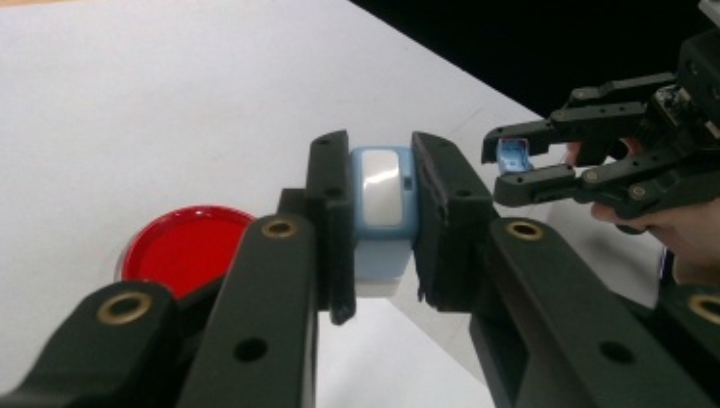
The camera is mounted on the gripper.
shallower of point (499, 345) and point (359, 122) - point (499, 345)
point (141, 203) camera distance - 22.2 cm
point (570, 235) depth from viewpoint - 33.0 cm
depth reading for point (703, 91) - 20.6 cm
camera depth of point (391, 110) - 37.3 cm
